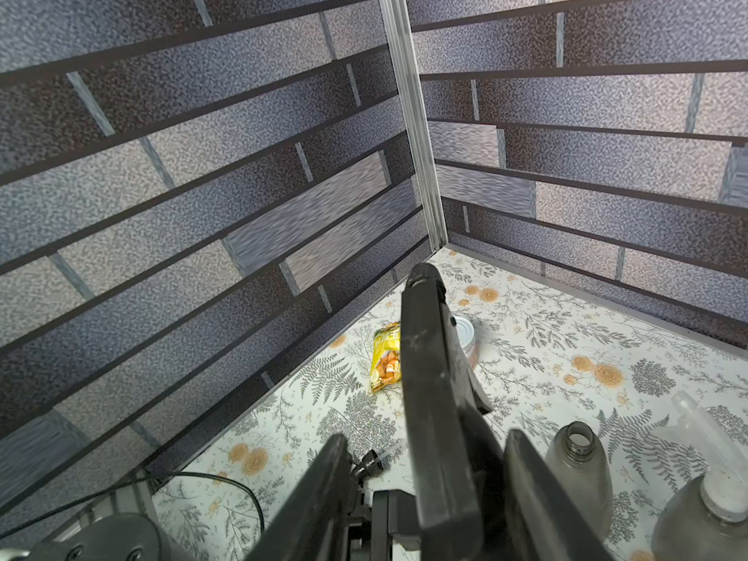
How far must the fingertips go to be at the open-necked bottle at (579, 470) (inches)?
about 13 in

